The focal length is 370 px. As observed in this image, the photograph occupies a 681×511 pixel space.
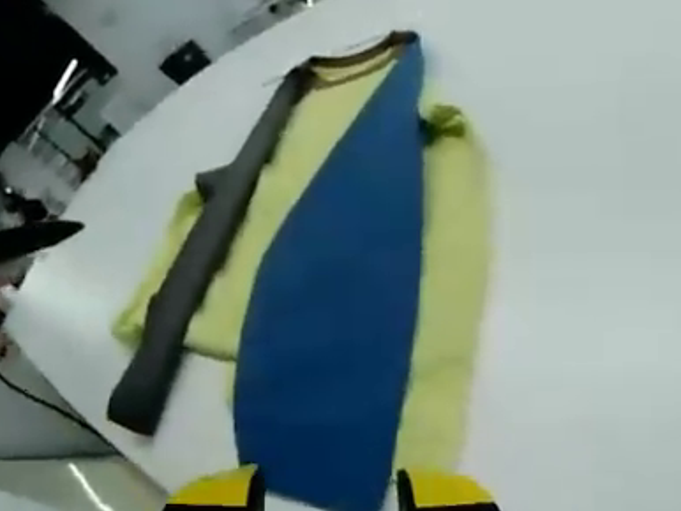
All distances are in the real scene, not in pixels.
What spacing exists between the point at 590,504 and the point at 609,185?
0.16 metres

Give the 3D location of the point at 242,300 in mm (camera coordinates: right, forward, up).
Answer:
(-69, 256, -31)

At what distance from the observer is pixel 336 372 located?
0.17 m

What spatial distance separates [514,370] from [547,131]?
16.1cm

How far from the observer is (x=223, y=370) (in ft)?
0.77

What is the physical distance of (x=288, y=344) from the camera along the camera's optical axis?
0.622ft

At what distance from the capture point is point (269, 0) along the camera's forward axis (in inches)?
85.91

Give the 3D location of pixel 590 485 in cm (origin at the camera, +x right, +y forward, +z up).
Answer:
(9.4, 9.6, -8.0)

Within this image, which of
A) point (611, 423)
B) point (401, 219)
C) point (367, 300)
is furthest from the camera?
point (401, 219)

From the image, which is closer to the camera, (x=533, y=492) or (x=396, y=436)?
(x=533, y=492)

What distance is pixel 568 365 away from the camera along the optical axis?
0.13 meters

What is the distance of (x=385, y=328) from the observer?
0.585ft

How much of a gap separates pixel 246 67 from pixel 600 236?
882mm

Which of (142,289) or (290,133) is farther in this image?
(290,133)

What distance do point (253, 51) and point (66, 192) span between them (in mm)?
6358

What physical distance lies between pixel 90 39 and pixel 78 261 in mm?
3345

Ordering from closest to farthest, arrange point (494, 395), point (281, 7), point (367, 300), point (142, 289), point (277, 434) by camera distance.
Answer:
1. point (494, 395)
2. point (277, 434)
3. point (367, 300)
4. point (142, 289)
5. point (281, 7)

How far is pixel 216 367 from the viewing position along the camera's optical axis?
0.24 metres

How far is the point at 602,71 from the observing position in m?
0.22

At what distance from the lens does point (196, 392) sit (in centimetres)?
23.6

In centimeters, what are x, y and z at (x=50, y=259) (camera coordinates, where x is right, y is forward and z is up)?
(-105.4, 106.8, 2.4)

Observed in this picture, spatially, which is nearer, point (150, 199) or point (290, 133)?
point (290, 133)

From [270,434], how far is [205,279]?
0.517 ft
